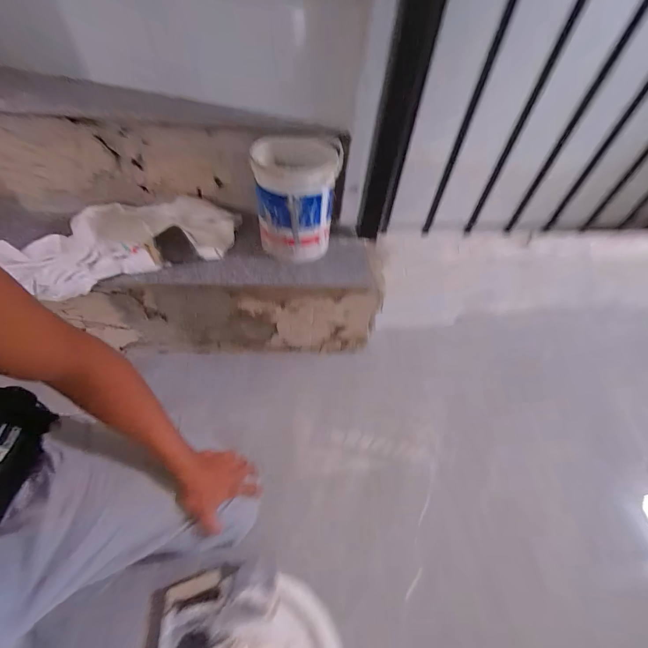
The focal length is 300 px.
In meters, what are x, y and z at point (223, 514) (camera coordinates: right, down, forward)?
(-0.167, 0.317, 0.493)

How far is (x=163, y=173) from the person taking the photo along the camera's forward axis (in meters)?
0.731

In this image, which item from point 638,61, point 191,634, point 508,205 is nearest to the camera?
point 191,634

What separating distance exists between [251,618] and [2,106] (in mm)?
1117

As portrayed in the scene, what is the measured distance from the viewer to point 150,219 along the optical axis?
0.770 metres

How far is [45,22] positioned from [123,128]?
0.286 metres

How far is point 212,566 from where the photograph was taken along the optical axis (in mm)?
542

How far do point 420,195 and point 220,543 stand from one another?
996 mm

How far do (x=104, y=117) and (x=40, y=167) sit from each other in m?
0.208

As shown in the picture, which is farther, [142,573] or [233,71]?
[233,71]

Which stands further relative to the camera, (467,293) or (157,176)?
(467,293)

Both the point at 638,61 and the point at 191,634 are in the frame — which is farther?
the point at 638,61

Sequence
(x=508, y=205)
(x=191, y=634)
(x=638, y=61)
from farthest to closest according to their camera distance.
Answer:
(x=508, y=205), (x=638, y=61), (x=191, y=634)

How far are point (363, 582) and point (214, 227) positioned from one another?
33.59 inches

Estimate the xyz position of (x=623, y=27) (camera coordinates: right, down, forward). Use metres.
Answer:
(0.590, -0.584, 0.583)

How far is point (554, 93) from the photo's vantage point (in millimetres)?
678

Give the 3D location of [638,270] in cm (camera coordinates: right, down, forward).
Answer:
(104.5, -18.0, 98.6)

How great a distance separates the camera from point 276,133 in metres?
0.634

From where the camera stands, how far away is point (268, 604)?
0.500m

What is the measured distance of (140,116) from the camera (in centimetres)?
65.6

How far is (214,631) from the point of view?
1.601 ft

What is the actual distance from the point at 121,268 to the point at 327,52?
0.602 m

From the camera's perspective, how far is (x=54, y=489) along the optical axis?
386 mm
